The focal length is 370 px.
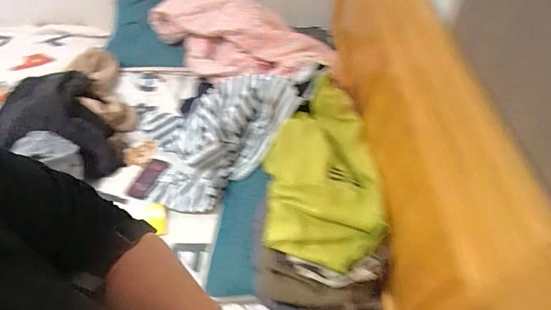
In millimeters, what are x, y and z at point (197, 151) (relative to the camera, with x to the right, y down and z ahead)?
(-211, -10, 989)

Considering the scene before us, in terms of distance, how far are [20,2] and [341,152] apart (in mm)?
1791

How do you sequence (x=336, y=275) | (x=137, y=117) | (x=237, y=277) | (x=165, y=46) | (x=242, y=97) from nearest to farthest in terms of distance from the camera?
(x=336, y=275) < (x=237, y=277) < (x=242, y=97) < (x=137, y=117) < (x=165, y=46)

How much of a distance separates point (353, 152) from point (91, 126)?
821mm

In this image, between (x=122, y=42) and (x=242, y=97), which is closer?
(x=242, y=97)

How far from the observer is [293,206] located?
0.81 metres

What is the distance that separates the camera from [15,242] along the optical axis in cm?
27.0

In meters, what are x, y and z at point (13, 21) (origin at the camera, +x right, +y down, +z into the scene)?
(-1.310, -0.669, 1.830)

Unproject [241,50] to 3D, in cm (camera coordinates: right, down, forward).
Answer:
(-12.6, -38.1, 133.9)

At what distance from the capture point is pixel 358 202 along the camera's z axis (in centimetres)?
82.4

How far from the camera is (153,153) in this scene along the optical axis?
1.21 meters

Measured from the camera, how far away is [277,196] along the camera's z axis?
82.4cm

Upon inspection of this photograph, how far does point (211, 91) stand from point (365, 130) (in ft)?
1.57

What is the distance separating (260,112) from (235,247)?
1.237ft

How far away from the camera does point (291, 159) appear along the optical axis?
97.1 cm

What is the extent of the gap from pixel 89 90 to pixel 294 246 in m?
0.98

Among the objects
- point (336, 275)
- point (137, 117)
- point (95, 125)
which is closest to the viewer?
point (336, 275)

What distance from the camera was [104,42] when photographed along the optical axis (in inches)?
62.83

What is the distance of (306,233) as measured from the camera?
78.2cm

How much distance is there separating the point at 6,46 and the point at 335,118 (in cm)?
154.0

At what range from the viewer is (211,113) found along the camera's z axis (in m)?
1.05

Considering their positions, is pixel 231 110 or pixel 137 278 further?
pixel 231 110

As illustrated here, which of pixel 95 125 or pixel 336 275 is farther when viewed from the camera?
pixel 95 125
